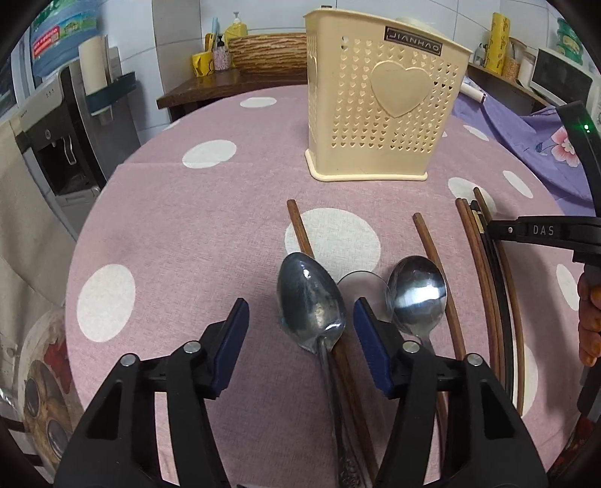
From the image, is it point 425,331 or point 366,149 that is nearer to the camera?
point 425,331

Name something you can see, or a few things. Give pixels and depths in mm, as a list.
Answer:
- spoon [309,314]: 113 mm

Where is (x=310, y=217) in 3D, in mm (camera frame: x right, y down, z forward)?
(8, -20, 182)

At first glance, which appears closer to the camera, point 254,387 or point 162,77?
point 254,387

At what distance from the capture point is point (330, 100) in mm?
150

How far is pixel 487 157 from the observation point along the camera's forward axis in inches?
11.49

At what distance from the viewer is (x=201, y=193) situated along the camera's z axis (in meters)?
0.201

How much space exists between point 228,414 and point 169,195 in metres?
0.198

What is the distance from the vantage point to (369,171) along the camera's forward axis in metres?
0.210

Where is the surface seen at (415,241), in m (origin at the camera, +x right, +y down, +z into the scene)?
(0.092, -0.001, 0.169)

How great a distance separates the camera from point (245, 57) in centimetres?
50.0

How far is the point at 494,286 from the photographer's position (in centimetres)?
13.6

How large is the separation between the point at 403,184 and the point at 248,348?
0.669ft

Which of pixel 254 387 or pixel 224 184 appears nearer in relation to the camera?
pixel 254 387

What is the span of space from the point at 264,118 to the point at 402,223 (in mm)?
264

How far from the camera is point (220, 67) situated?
0.690m

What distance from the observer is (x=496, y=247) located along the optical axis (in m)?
0.158

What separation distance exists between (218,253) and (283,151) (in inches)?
5.80
